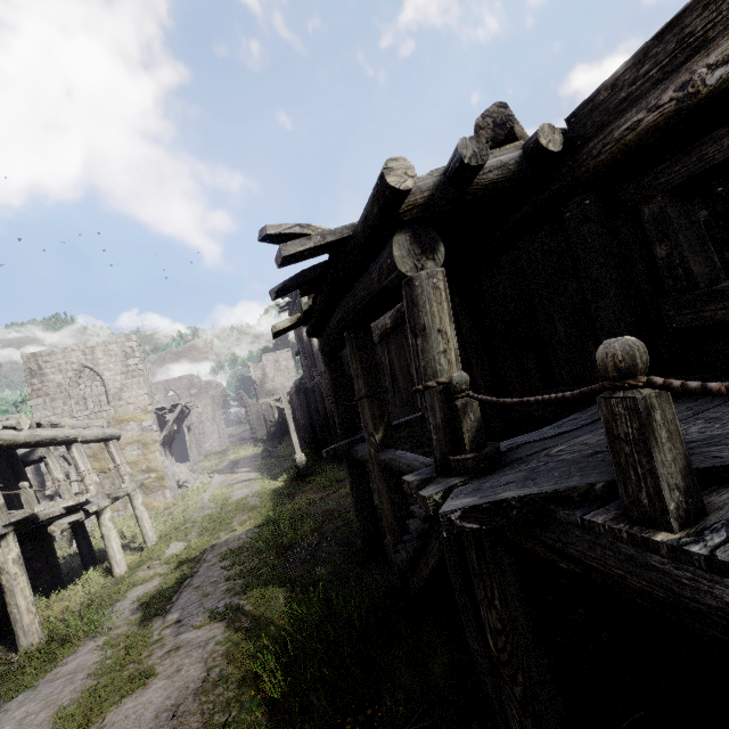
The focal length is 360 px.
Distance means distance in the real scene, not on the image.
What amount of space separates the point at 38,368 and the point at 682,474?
29.6 m

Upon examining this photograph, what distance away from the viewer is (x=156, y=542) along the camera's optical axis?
14.3m

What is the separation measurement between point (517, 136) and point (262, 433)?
160 feet

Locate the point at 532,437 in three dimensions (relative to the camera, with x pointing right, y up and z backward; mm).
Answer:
(1551, -678, -3365)

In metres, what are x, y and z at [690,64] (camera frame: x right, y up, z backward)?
(2.55, 2.35, -2.85)

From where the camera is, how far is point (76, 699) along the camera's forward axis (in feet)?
16.5

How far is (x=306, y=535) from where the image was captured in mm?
9859

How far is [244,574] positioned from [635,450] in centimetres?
854

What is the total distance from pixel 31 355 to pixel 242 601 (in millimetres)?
24384

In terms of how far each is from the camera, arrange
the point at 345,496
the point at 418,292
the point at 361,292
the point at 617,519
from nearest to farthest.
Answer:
the point at 617,519 → the point at 418,292 → the point at 361,292 → the point at 345,496

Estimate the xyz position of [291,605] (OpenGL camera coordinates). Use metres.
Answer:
(-1.27, -4.15, -6.29)

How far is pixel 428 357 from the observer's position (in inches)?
127

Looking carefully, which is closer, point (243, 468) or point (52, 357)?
point (52, 357)

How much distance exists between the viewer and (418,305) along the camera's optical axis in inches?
129

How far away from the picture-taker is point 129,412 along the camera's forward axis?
23.4 m

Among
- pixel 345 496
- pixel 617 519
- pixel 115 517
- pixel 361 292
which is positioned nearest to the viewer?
pixel 617 519

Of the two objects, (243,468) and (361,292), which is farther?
(243,468)

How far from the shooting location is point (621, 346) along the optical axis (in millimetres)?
1565

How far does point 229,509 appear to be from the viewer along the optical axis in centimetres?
1595

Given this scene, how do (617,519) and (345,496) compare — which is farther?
(345,496)

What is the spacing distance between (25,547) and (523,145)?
53.8 feet

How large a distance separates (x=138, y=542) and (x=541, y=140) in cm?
2039

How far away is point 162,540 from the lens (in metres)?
14.3
